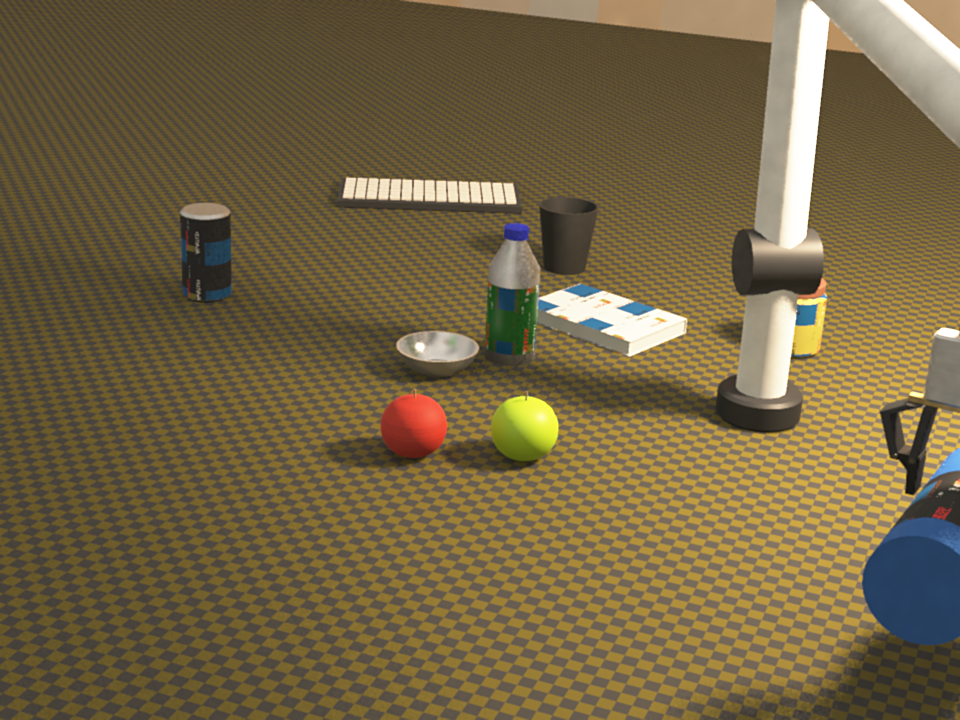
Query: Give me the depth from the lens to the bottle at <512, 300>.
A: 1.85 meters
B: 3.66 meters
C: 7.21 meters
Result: A
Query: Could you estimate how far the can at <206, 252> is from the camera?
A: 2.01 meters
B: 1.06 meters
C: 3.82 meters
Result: A
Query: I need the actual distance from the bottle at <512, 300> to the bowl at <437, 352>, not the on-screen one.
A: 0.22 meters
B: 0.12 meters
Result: B
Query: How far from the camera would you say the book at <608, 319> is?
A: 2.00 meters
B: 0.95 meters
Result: A
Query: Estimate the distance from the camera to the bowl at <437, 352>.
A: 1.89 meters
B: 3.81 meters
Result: A
